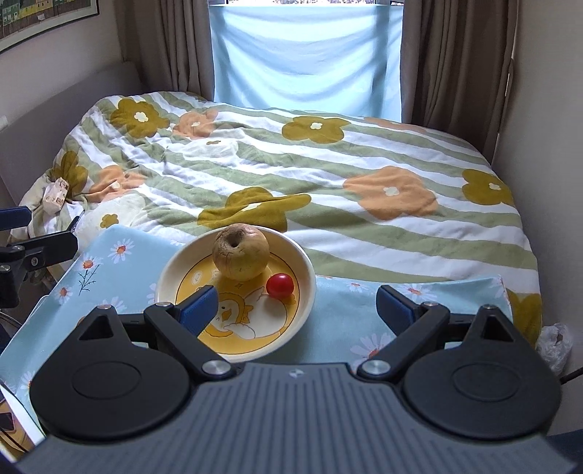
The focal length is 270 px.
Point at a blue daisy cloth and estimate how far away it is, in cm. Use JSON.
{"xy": [118, 272], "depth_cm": 36.2}
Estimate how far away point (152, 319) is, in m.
0.077
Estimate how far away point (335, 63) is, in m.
1.270
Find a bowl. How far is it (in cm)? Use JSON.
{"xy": [251, 323], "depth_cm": 30.2}
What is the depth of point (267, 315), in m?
0.309
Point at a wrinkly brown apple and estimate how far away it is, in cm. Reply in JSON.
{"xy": [241, 247], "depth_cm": 30.8}
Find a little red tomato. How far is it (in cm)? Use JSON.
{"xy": [280, 283], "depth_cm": 31.4}
